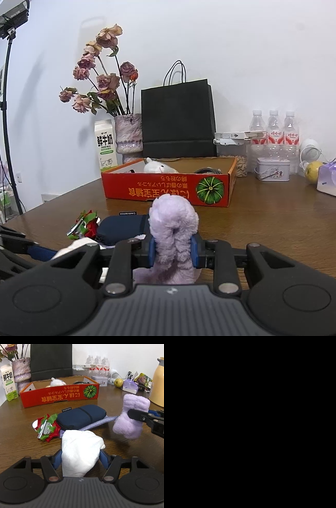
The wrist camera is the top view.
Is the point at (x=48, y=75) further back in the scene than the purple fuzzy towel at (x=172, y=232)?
yes
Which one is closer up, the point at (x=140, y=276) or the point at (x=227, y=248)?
the point at (x=227, y=248)
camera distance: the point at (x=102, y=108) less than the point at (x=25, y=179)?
yes
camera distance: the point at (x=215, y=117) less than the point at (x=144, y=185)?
no
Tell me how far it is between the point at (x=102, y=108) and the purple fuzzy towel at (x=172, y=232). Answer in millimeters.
about 882 mm
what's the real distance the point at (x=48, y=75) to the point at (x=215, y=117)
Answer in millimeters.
about 1084 mm
